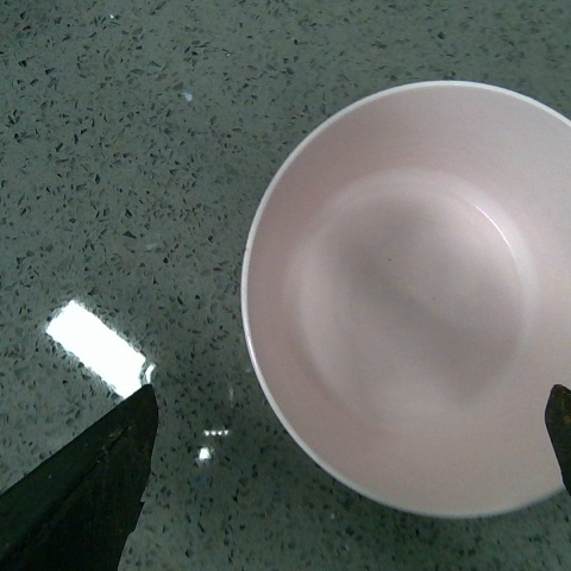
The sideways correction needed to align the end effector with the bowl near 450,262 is 0.05 metres right.
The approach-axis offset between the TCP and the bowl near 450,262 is 0.08 metres.
